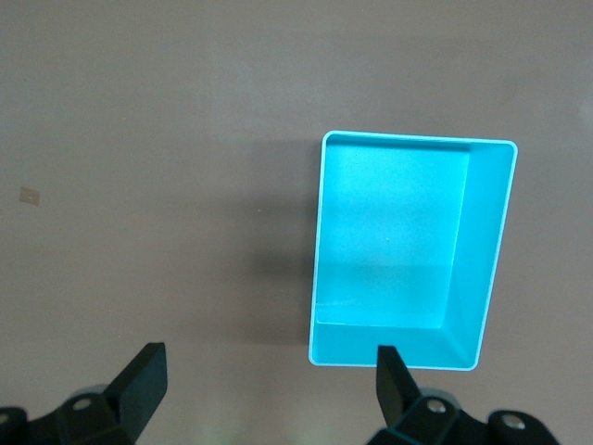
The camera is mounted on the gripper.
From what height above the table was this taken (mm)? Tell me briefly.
The camera is at 543 millimeters.
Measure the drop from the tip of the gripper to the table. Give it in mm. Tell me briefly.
The tips are 396 millimeters up.
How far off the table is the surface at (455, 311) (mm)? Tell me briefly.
Its height is 31 millimeters.
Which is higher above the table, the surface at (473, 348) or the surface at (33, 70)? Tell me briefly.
It's the surface at (473, 348).
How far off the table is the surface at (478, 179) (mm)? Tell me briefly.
It's 31 millimeters up.
